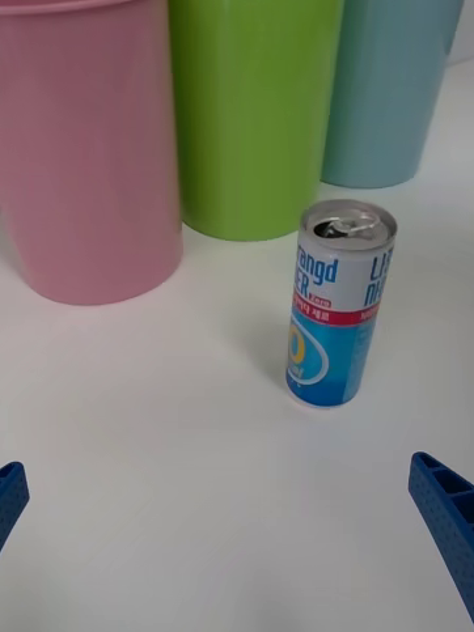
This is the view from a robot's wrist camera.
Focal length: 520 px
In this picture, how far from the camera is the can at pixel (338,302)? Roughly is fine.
29 cm, roughly.

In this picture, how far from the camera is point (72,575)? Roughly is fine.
26 cm, roughly.

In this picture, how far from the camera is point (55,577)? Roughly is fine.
26 cm, roughly.

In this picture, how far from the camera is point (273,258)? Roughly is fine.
48 cm, roughly.

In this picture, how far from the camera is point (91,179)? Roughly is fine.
36 cm, roughly.

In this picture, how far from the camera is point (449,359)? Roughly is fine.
37 cm, roughly.

